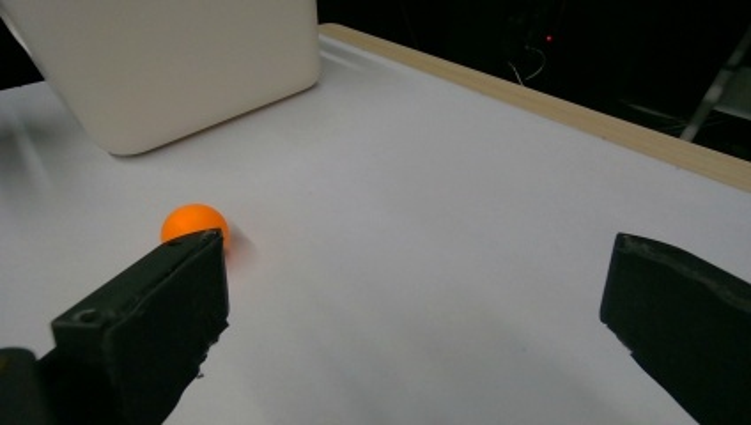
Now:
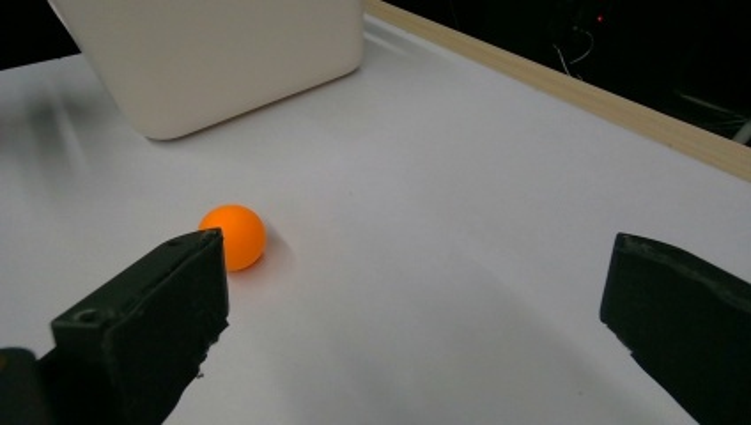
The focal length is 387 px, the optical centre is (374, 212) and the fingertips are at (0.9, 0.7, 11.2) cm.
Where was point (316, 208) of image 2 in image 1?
[279, 208]
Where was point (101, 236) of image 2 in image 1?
[67, 246]
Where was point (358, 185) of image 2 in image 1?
[320, 186]
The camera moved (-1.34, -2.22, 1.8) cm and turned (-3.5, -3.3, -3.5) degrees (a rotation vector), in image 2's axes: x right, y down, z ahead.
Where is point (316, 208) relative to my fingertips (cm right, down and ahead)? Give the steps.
Match in image 1: (279, 208)
Lens distortion: small
Corrected for the turn = (279, 208) rotated by (3.5, 3.3, 3.5) degrees = (303, 179)
Shift in y = 179 − 208 = -29 px
Pixels from centre = 179 − 212 = -33 px
Depth = (focal length × move down − pixels from centre × move ahead) / shift = (387 × (-2.22) − (-33) × 1.8) / (-29) = (-859.14 − (-59.4)) / (-29) = -799.74 / (-29) = 27.6 cm
Right of the camera = (x − centre x) × depth / focal length = (316 − 374) × 27.6 / 387 = -4.1 cm
Down from the camera = (y − centre y) × depth / focal length = (208 − 212) × 27.6 / 387 = -0.3 cm
From the fingertips = (right, down, depth) − fingertips = (-4.1, -0.3, 27.6) − (0.9, 0.7, 11.2) = (-5.0, -1.0, 16.4) cm
Between the fingers? no
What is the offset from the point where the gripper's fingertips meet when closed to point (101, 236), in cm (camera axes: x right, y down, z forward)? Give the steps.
Match in image 1: (67, 246)
Lens distortion: small
Corrected for the turn = (67, 246) rotated by (3.5, 3.3, 3.5) degrees = (102, 204)
Shift in y = 204 − 236 = -32 px
Pixels from centre = 204 − 212 = -8 px
Depth = (focal length × move down − pixels from centre × move ahead) / shift = (387 × (-2.22) − (-8) × 1.8) / (-32) = (-859.14 − (-14.4)) / (-32) = -844.74 / (-32) = 26.4 cm
Right of the camera ≈ -18.9 cm
Down from the camera ≈ 1.7 cm
From the fingertips = (right, down, depth) − fingertips = (-18.9, 1.7, 26.4) − (0.9, 0.7, 11.2) = (-19.8, 1.0, 15.2) cm
Between the fingers? no
